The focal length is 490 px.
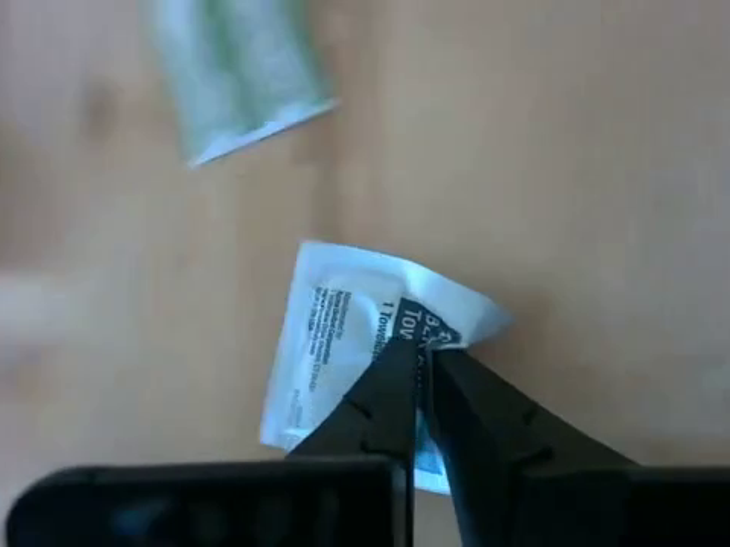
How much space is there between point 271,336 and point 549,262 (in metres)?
0.067

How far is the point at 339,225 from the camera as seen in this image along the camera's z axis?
0.391 feet

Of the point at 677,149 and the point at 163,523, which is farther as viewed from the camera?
the point at 677,149

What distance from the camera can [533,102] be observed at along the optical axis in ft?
0.365

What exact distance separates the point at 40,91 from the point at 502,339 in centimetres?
14.5

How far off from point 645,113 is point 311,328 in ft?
0.293

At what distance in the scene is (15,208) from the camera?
143 millimetres

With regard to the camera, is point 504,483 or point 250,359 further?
point 250,359

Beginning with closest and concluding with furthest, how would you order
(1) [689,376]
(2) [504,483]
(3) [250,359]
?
1. (2) [504,483]
2. (1) [689,376]
3. (3) [250,359]

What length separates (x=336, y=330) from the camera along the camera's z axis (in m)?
0.114

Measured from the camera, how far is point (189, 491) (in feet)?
0.118

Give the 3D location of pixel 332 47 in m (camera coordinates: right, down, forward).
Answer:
(-0.008, -0.057, 0.124)

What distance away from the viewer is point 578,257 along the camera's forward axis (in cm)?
10.5

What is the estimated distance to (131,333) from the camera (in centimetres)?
13.0

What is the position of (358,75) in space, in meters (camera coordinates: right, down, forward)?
(-0.002, -0.049, 0.122)

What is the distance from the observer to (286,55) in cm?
12.7

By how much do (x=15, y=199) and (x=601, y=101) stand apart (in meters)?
0.157
